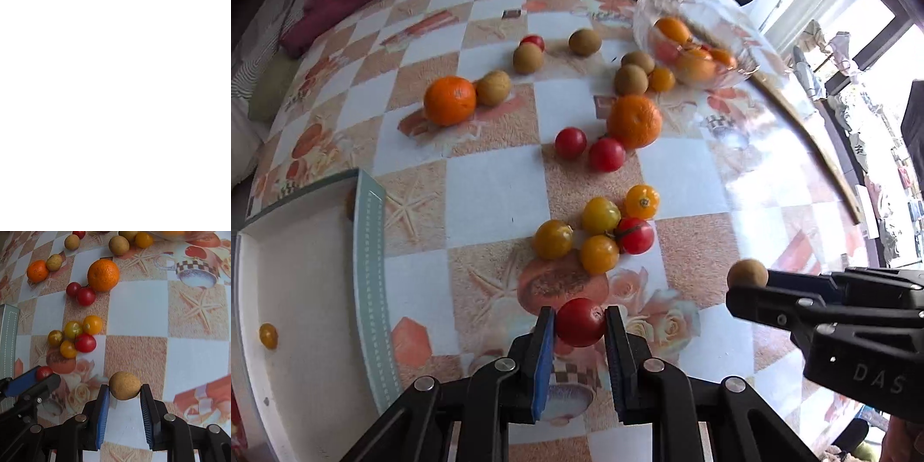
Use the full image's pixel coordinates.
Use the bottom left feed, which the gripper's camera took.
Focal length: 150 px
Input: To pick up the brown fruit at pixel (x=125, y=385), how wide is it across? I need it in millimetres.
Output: 25 millimetres.
